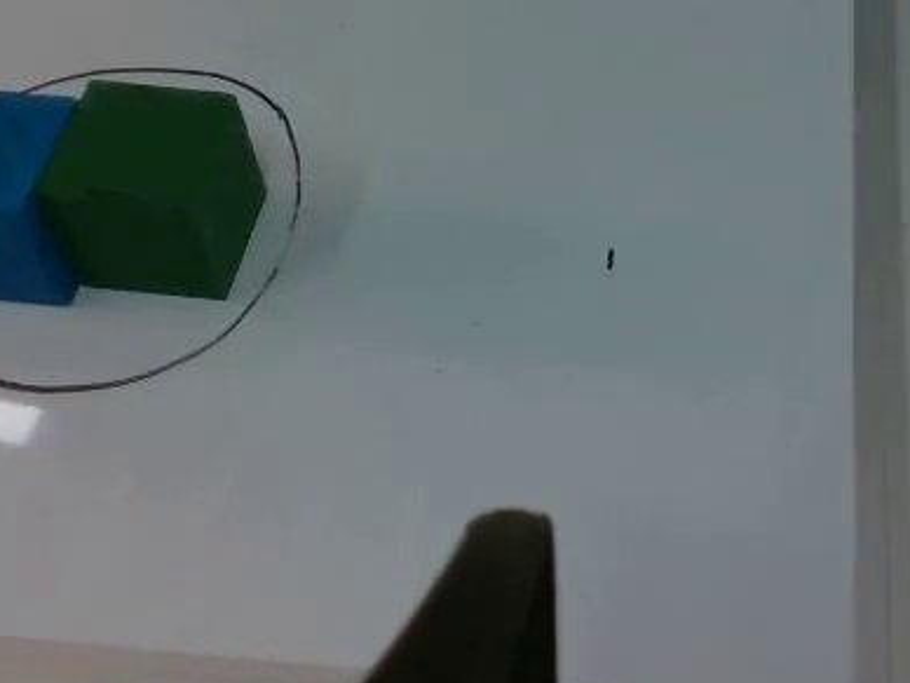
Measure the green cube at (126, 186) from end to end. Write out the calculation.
True span ~ 7.2 cm
Endpoints: (44, 178), (263, 200)
Apparent span = sqrt((263 - 44)**2 + (200 - 178)**2) = 220 px
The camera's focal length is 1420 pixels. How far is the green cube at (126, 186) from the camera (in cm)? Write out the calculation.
Distance from the camera = focal length * true span / apparent span = 1420 * 7.2 / 220 = 46.5 cm
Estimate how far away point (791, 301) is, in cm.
47.0
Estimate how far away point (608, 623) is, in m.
0.399
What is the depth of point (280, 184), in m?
0.509
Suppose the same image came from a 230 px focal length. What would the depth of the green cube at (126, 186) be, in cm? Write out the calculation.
Distance from the camera = focal length * true span / apparent span = 230 * 7.2 / 220 = 7.5 cm
